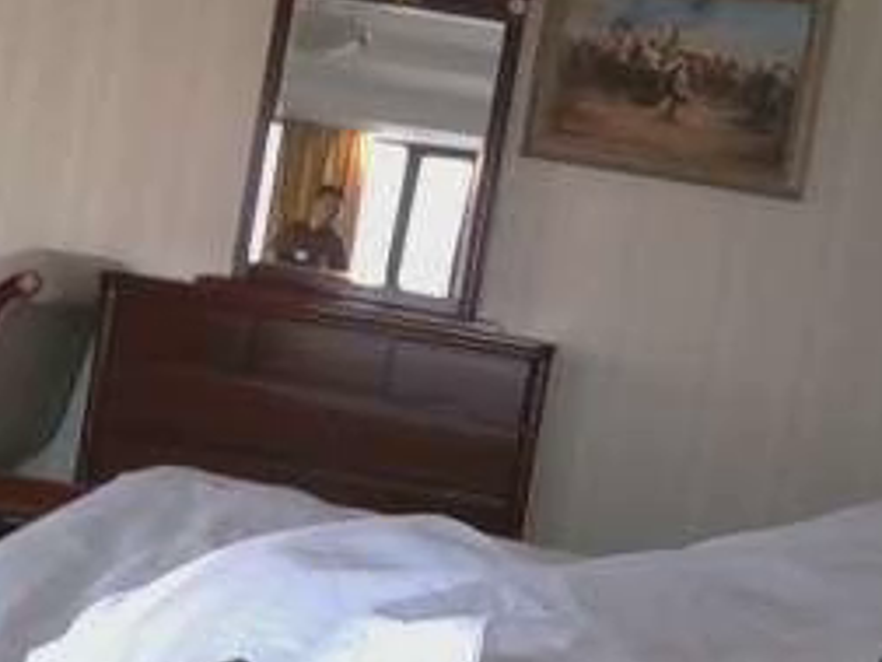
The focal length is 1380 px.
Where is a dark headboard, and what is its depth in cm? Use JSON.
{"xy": [351, 404], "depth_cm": 346.3}
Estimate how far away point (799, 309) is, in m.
3.880
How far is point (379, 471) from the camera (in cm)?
346.5
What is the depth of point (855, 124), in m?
3.859
